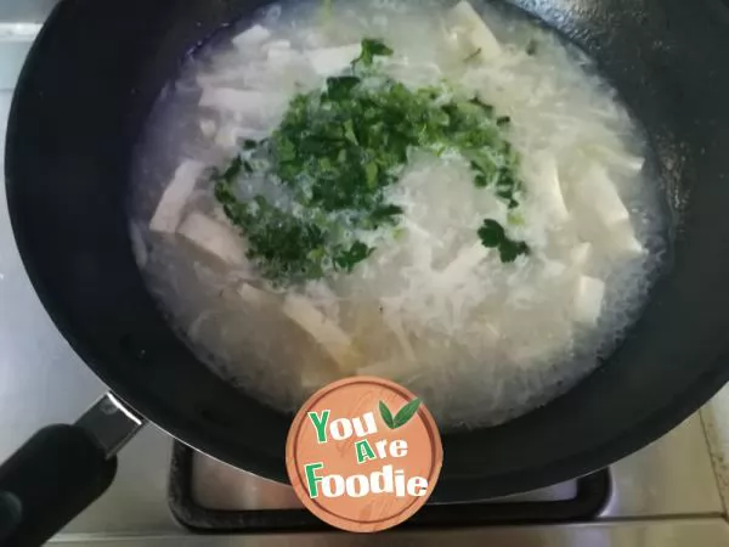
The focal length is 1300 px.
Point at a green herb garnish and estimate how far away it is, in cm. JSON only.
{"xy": [357, 168], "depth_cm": 64.3}
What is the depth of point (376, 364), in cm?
61.1
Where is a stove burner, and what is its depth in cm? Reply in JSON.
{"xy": [293, 517], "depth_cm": 58.1}
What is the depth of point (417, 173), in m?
0.65
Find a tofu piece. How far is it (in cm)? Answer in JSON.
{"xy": [244, 103], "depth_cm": 66.5}
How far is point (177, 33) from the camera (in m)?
0.67
